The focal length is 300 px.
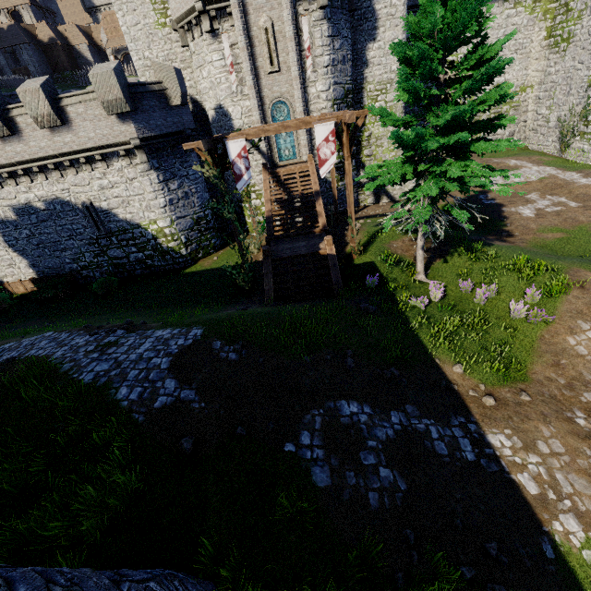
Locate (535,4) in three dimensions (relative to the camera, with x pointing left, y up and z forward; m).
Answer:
(-21.38, 25.99, 26.36)

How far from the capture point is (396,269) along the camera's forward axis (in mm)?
14156

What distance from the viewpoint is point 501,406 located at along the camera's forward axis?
8094 mm

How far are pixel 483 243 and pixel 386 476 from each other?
13829 mm

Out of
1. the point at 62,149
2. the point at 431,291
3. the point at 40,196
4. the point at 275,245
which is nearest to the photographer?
the point at 431,291

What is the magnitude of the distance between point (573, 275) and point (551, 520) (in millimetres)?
9643

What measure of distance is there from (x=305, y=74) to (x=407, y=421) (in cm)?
2127

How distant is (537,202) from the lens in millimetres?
19891

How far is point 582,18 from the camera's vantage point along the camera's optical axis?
2381cm

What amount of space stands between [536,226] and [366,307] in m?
13.9

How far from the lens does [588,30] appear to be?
23469 millimetres

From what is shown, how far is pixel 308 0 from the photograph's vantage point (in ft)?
57.2

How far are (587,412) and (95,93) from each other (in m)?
24.5

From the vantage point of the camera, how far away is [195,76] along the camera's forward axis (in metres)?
21.9

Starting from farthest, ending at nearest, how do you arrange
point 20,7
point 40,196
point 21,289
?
point 20,7 > point 21,289 > point 40,196

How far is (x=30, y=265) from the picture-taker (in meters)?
21.4

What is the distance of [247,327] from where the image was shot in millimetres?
9516

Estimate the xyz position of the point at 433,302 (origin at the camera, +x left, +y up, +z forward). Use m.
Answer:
(-5.57, -0.28, 11.92)

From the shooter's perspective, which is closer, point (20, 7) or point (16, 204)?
point (16, 204)

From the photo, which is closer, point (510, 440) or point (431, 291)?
point (510, 440)

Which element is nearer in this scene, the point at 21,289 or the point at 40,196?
the point at 40,196

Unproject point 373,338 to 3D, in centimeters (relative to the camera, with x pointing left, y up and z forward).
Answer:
(-253, -139, 959)

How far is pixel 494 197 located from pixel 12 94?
62.1 metres
